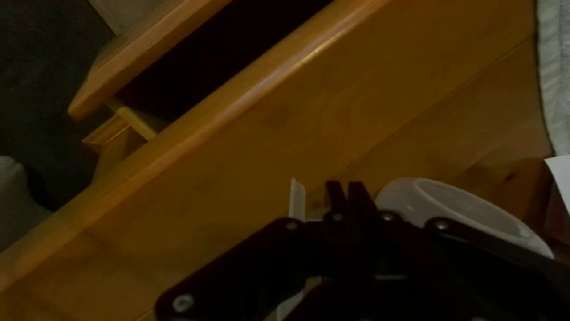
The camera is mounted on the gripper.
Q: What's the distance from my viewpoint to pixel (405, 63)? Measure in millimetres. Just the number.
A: 195
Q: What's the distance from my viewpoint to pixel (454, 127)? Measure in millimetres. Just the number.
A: 236
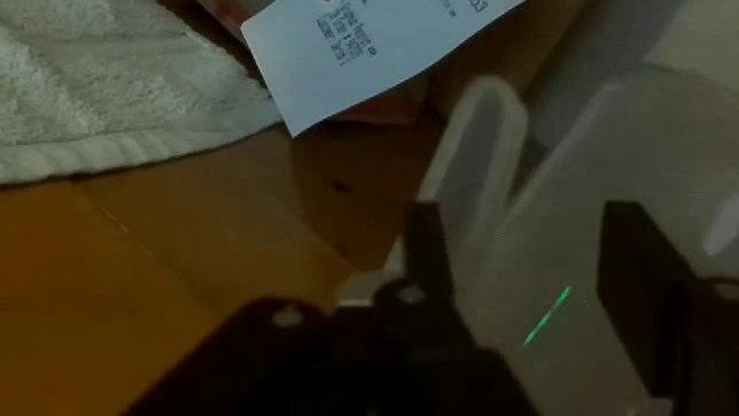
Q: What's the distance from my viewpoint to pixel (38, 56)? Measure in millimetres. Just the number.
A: 300
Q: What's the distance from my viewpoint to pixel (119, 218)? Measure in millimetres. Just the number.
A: 260
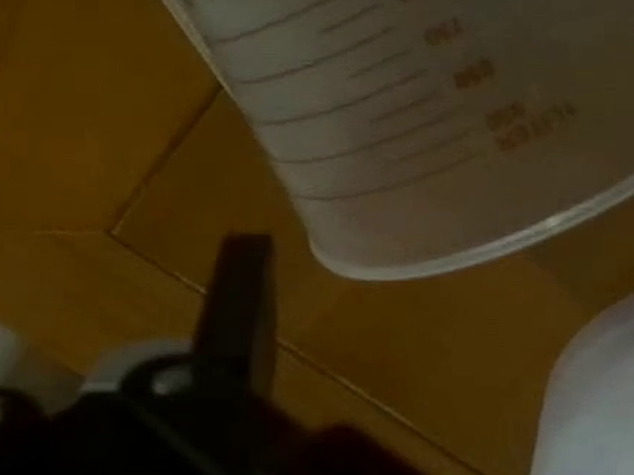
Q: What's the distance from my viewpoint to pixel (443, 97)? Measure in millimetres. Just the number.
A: 190
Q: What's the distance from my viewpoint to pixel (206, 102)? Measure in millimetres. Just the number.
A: 357
